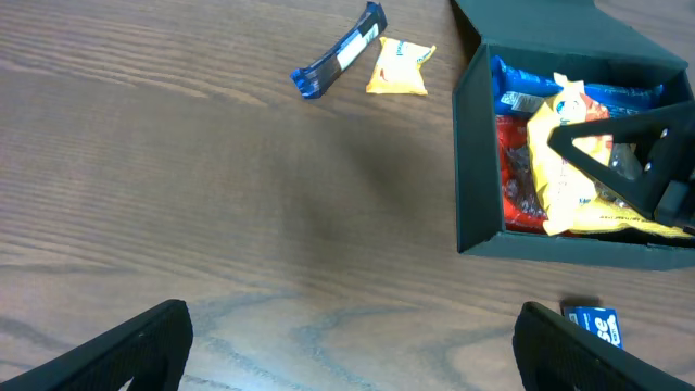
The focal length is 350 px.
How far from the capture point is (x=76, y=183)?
0.323 m

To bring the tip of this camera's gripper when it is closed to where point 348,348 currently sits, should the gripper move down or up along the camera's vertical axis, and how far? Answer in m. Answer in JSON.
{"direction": "down", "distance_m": 0.093}

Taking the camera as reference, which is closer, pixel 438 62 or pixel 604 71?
pixel 604 71

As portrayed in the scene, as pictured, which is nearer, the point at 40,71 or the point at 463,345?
the point at 463,345

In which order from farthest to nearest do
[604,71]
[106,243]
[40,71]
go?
[40,71] > [604,71] > [106,243]

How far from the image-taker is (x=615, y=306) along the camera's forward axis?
0.325m

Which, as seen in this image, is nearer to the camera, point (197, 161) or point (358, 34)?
point (197, 161)

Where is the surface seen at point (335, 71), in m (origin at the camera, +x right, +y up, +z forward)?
(-0.016, 0.130, 0.367)

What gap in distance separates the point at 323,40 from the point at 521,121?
23.2cm

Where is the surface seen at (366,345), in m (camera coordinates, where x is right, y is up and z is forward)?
(0.014, -0.126, 0.296)

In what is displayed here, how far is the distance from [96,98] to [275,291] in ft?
0.884

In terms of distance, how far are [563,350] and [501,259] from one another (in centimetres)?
27.6

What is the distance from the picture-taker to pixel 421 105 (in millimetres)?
383

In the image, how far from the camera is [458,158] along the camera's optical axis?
0.355 meters

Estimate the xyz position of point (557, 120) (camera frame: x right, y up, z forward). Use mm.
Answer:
(157, 58, 265)

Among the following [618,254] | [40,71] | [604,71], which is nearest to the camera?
[618,254]

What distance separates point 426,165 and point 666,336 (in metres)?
0.268

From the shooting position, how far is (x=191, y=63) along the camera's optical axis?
0.378m

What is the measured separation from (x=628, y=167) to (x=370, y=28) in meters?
0.278

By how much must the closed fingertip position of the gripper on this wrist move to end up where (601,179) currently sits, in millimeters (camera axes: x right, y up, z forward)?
(159, 44, 125)

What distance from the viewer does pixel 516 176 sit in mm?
317

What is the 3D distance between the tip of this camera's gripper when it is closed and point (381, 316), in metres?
0.223

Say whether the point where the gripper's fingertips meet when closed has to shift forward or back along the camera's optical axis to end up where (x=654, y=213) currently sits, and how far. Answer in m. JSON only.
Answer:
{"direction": "forward", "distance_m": 0.098}

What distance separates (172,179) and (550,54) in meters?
0.367

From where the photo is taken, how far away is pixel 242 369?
0.282 m

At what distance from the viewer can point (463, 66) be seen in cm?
40.8

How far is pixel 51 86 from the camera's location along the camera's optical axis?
35.4 centimetres
